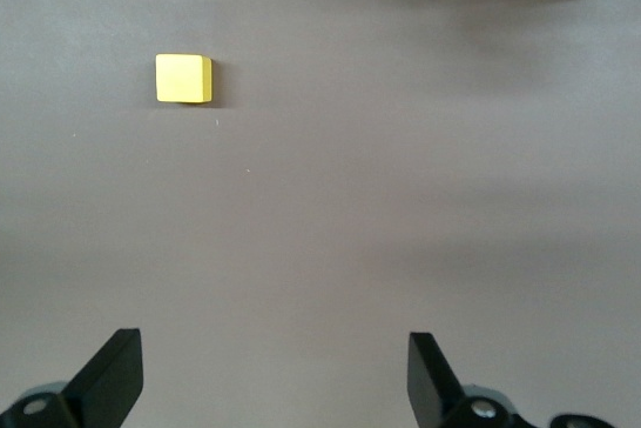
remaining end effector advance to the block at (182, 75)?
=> About 0.328 metres along the axis.
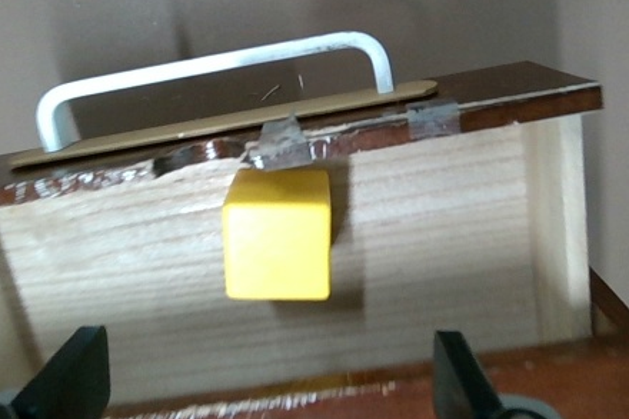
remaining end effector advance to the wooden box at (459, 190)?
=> About 0.133 metres along the axis.
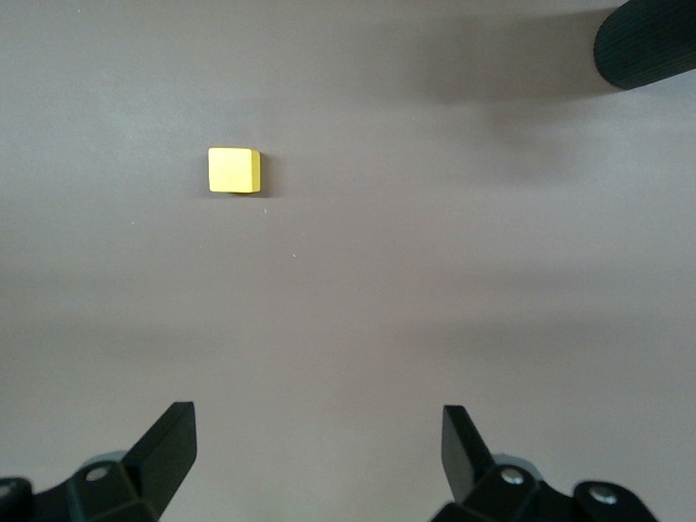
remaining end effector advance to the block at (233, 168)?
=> About 0.327 metres along the axis.
